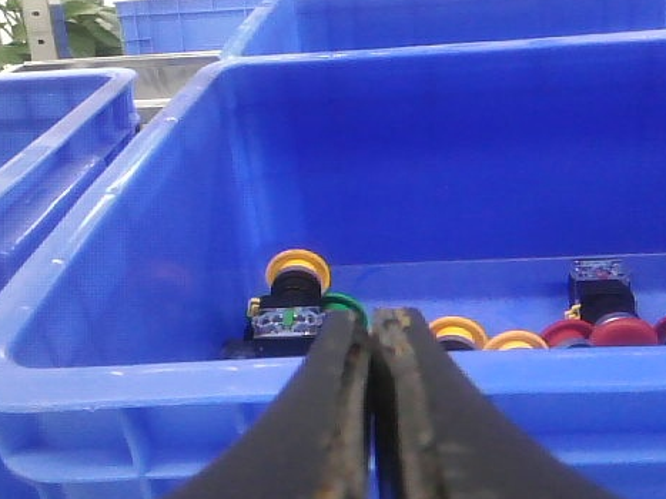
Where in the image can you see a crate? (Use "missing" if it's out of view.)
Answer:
[240, 382]
